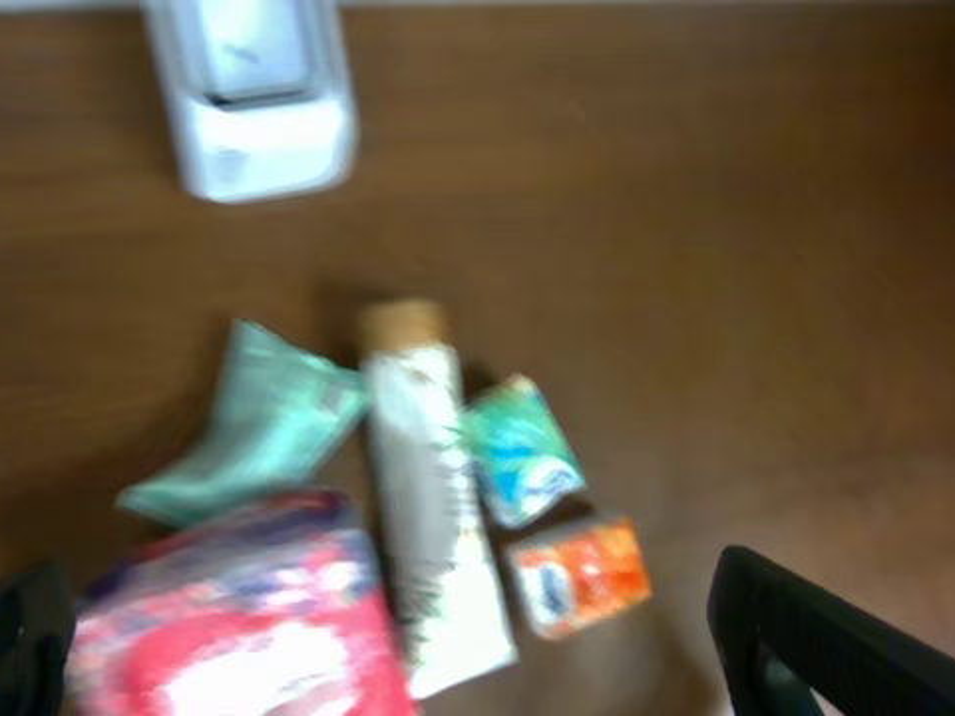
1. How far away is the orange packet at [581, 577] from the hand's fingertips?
31.5 cm.
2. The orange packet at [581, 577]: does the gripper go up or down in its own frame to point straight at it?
Down.
